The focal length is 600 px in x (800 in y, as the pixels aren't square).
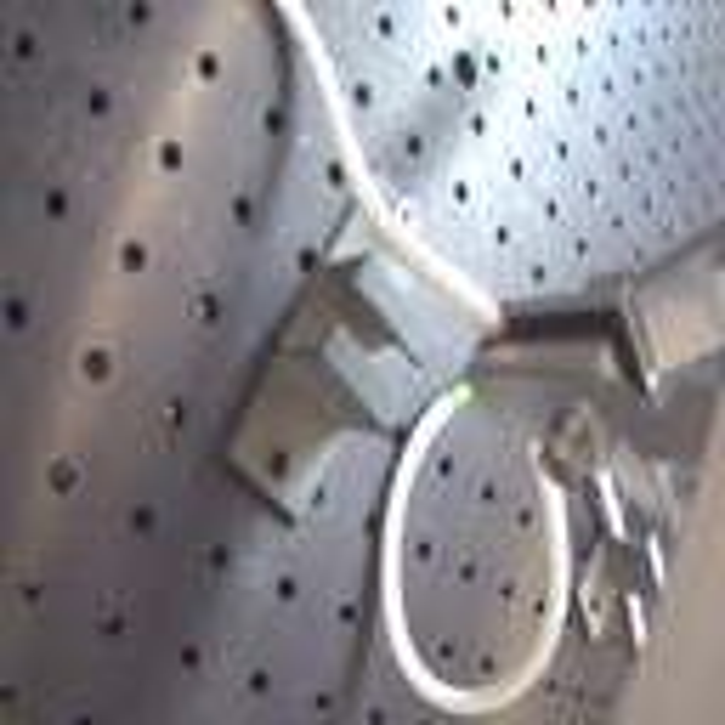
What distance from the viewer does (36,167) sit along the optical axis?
13.8cm

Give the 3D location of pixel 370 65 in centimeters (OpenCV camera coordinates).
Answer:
(0.1, -7.9, 19.7)

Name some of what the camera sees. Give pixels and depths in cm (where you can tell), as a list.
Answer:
- long thin white flexible cable (433, 269)
- small grey metal clip fixture (337, 382): 16.4 cm

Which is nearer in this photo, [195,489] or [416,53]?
[195,489]

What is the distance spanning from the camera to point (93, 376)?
154mm

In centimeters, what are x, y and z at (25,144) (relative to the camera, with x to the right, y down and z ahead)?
(-9.0, -4.4, 13.6)

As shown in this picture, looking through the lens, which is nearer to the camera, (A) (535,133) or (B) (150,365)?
(B) (150,365)

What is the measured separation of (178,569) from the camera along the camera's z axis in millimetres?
162

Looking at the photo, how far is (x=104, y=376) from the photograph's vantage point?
152mm

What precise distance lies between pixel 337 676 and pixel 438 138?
149 mm

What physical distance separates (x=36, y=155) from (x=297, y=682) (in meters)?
0.143

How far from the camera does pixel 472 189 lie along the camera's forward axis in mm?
224

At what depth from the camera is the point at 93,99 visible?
0.498ft

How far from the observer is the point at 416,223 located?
0.200 metres

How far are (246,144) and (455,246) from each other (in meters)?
0.085

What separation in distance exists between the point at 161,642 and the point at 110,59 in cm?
12.6

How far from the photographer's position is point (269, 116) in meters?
0.179

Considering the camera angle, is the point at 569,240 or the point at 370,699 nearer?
the point at 370,699
